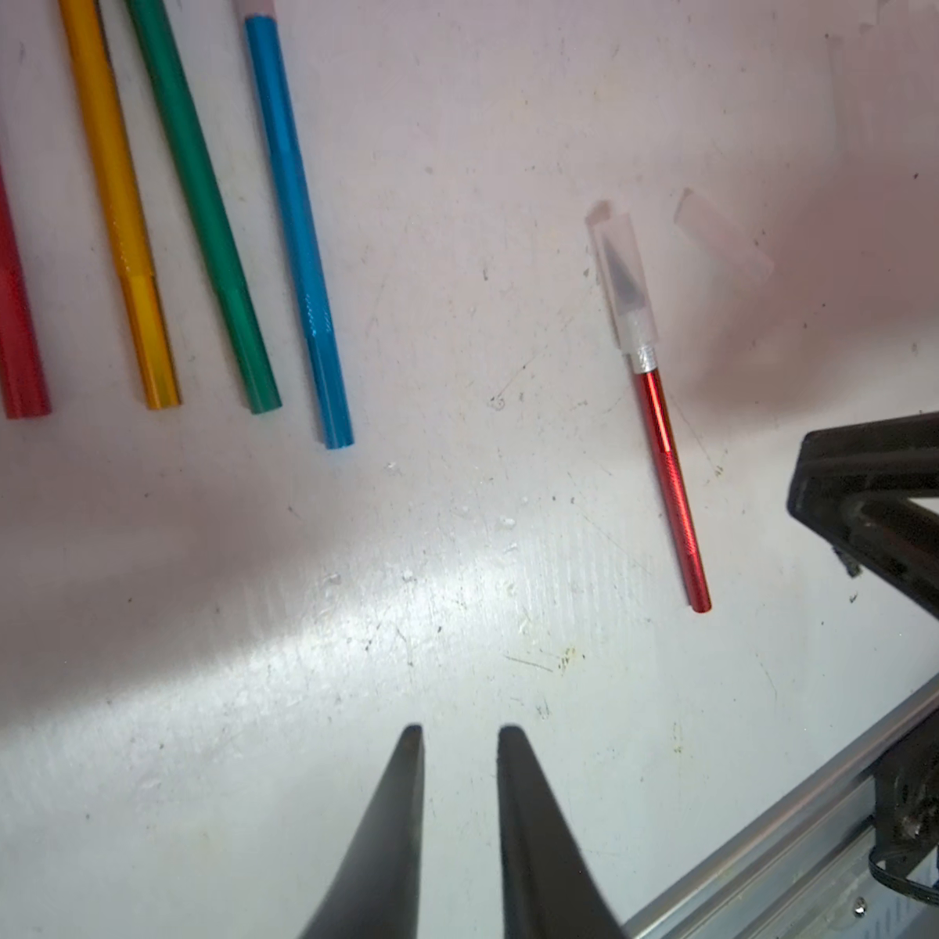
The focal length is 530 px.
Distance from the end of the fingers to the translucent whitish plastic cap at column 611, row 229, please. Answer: about 14.4 centimetres
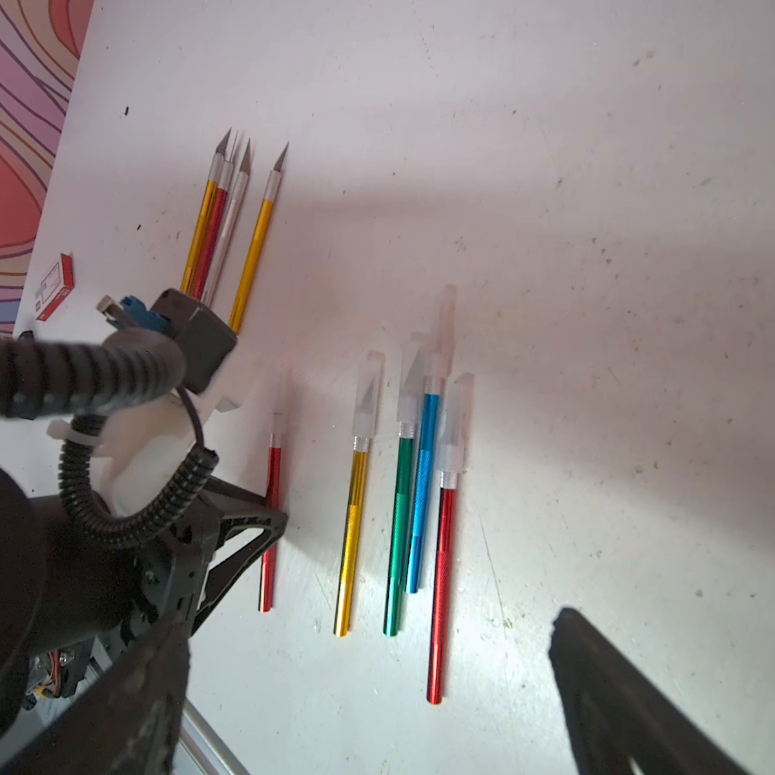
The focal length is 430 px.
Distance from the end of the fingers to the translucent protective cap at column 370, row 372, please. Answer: about 16.6 centimetres
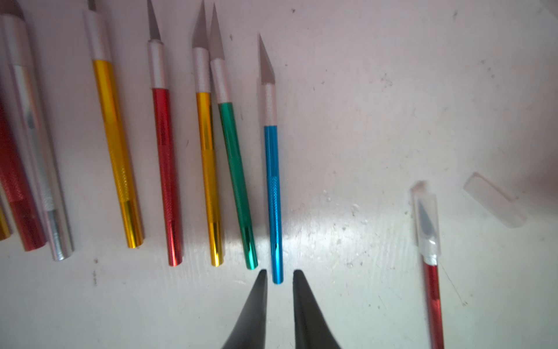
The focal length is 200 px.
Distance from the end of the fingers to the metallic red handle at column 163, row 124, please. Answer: about 9.6 centimetres
